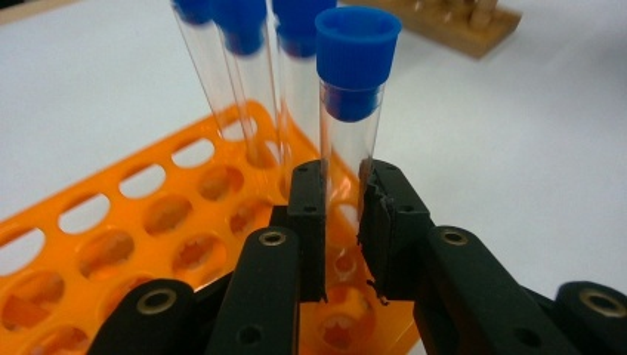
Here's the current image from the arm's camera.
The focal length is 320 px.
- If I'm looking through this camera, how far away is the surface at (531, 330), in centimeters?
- 4.8 centimeters
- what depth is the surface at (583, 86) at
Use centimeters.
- 23.6 centimeters
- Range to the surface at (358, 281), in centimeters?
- 8.7 centimeters
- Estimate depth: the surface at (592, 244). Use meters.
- 0.159 meters
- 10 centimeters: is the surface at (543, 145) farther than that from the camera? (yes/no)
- yes
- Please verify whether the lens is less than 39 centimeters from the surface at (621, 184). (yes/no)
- yes
